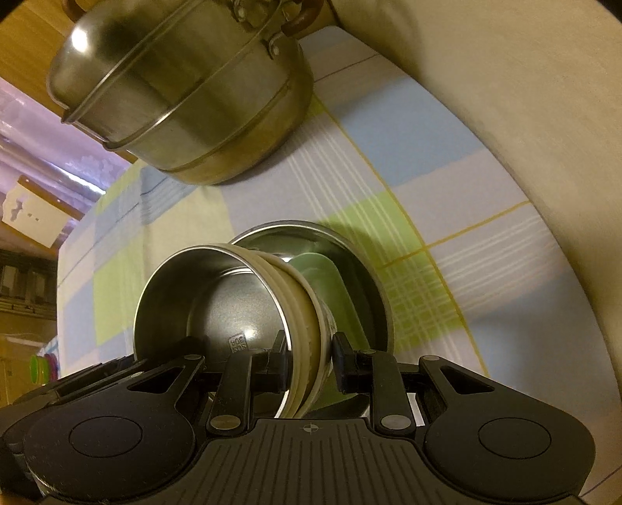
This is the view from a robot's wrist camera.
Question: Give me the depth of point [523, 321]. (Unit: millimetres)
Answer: about 195 mm

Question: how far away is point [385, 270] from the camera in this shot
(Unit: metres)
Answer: about 0.256 m

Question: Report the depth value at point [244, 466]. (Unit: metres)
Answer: about 0.044 m

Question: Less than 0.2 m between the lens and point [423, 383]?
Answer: yes

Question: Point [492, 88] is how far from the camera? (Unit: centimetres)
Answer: about 18.4 cm

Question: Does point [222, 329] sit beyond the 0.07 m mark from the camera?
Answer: yes

